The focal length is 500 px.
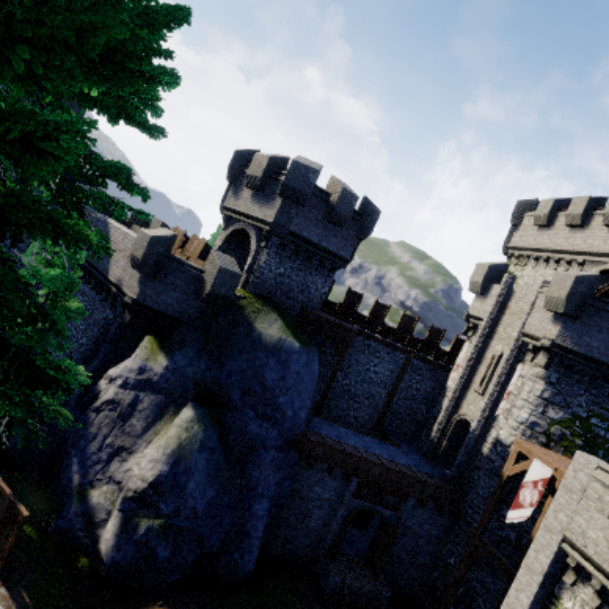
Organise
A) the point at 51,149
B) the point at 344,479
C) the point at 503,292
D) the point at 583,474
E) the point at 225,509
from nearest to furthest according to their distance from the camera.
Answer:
the point at 51,149, the point at 583,474, the point at 225,509, the point at 344,479, the point at 503,292

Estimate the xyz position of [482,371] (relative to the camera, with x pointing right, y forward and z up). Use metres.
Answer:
(9.64, 27.78, -3.59)

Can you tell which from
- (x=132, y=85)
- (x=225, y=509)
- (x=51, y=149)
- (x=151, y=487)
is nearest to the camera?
(x=51, y=149)

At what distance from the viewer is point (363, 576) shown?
23.6 metres

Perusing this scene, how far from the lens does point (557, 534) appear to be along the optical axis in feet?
55.4

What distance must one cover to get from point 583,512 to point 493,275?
15691 millimetres

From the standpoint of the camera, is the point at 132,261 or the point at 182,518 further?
the point at 132,261

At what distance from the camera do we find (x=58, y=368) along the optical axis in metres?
3.81

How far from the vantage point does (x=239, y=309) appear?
77.5ft

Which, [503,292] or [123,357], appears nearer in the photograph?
[123,357]

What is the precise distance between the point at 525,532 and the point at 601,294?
540 inches

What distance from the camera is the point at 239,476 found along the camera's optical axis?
69.3 feet

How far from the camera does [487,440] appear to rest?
2544 cm

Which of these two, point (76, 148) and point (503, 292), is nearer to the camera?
point (76, 148)

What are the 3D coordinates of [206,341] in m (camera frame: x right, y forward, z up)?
(-4.41, 22.29, -1.62)

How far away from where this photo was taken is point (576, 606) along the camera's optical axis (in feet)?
52.3

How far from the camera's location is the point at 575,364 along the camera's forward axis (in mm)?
23087

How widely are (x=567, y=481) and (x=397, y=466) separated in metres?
8.58

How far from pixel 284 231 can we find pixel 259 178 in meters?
3.29

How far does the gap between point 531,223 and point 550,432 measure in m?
17.1

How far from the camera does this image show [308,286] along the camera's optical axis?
27.0 meters

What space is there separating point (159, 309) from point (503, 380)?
56.2 feet

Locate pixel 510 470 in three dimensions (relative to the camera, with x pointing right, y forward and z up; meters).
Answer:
(8.48, 21.25, -6.81)
